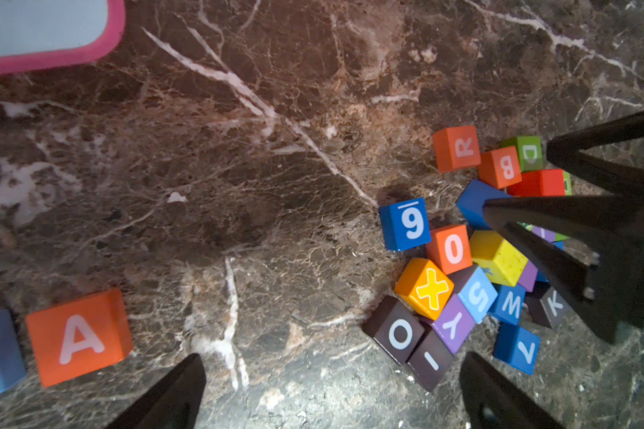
With the gripper as reference, the blue block seen at (517, 344) sits to the right.
Only counting the approach direction, the blue block seen at (517, 344) is forward of the fingertip plane by 3.2 inches.
